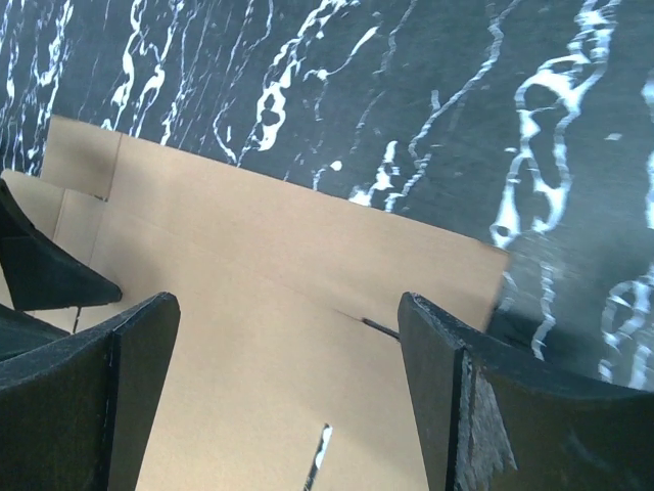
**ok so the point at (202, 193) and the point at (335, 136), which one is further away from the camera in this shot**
point at (202, 193)

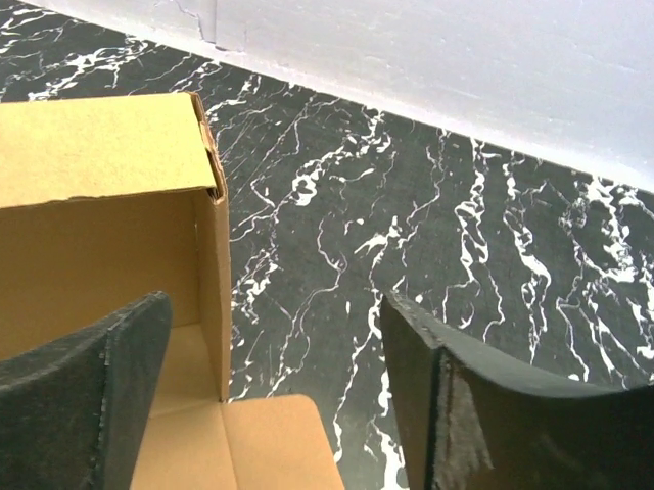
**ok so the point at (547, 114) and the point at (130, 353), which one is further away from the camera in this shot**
point at (547, 114)

